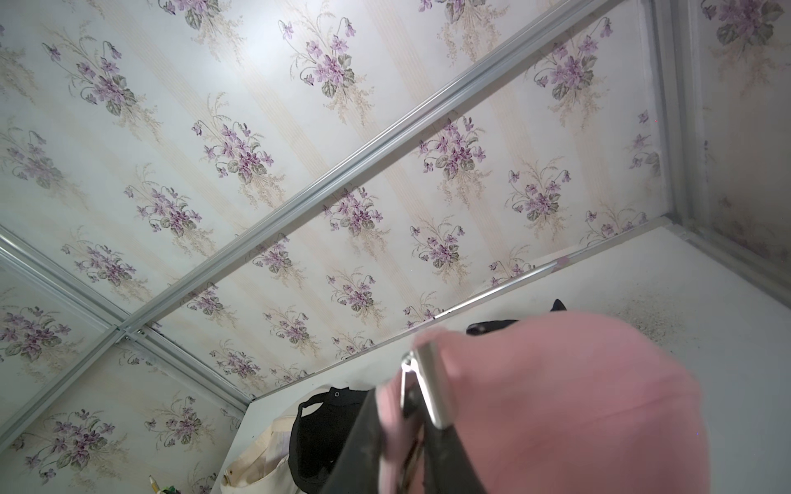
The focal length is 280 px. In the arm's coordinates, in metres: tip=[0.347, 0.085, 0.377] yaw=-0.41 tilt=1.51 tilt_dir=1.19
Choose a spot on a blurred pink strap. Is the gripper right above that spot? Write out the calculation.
Blurred pink strap: at (391, 411)
Spot straight below the gripper: (399, 403)
Gap right in the image: about 0.004 m
Gap up in the image: about -0.009 m
Image right, in the arm's axes = (cos(yaw), sin(yaw)) = (cos(-0.41), sin(-0.41)) = (0.917, -0.399)
Image up, in the arm's axes = (-sin(yaw), cos(yaw)) = (0.399, 0.917)
Move = gap right * image right + gap up * image up = 0.004 * (0.917, -0.399) + (-0.009) * (0.399, 0.917) = (0.000, -0.010) m
New position = tip + move = (0.347, 0.085) + (0.000, -0.010) = (0.347, 0.075) m
Length of the move = sqrt(0.000^2 + (-0.010)^2) = 0.010 m
Lined up (within 0.02 m)? 0.010 < 0.02, so yes
